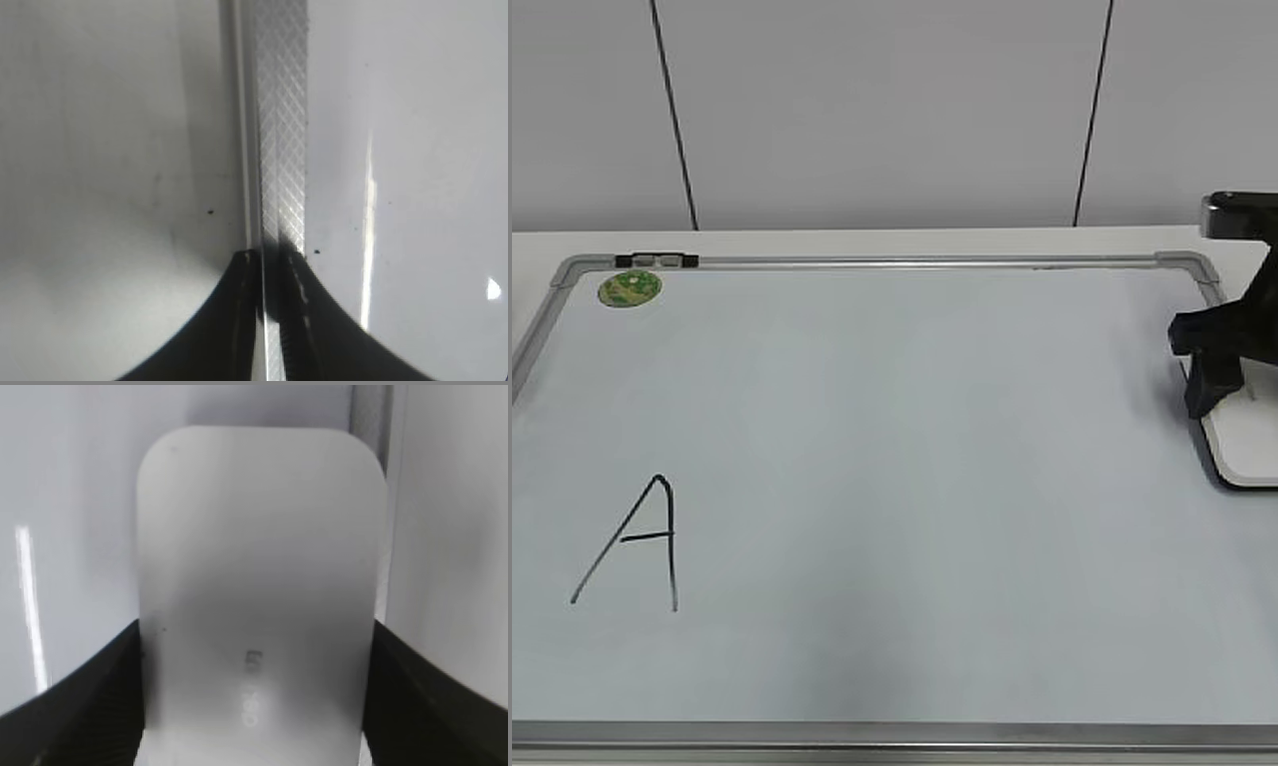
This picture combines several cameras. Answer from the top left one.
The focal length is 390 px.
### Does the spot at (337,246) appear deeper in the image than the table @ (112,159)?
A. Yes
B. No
A

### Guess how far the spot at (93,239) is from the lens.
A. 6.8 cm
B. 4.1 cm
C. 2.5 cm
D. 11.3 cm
D

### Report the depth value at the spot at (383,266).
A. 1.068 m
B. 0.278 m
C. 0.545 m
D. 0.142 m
D

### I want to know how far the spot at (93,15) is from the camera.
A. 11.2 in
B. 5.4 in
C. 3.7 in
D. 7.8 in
C

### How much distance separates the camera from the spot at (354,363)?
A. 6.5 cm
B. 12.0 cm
A

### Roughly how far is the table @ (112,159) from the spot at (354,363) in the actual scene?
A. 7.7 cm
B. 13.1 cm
A

